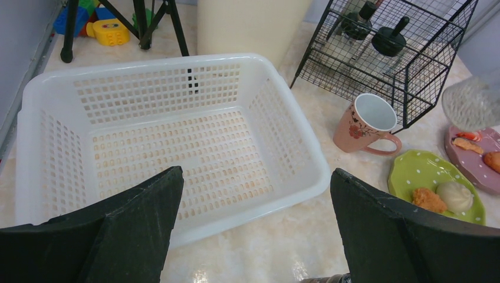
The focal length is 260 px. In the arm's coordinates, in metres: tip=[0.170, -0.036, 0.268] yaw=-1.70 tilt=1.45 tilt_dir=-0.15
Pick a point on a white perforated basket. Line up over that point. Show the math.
White perforated basket: pixel (120, 121)
Where the gripper would land: (214, 252)
Gap right in the picture ≈ -0.173 m
Gap up in the picture ≈ 0.187 m
Picture right, in the arm's axes = (cos(yaw), sin(yaw)) = (cos(-1.70), sin(-1.70)) = (-0.129, -0.992)
Picture up, in the arm's axes = (-sin(yaw), cos(yaw)) = (0.992, -0.129)
Move = gap right · picture right + gap up · picture up = -0.173 · (-0.129, -0.992) + 0.187 · (0.992, -0.129) = (0.208, 0.147) m
New position = tip + move = (0.170, -0.036) + (0.208, 0.147) = (0.378, 0.111) m
Distance to move = √(0.208² + 0.147²) = 0.255 m
Lined up already (within 0.02 m)? 0.255 ≥ 0.02, so no
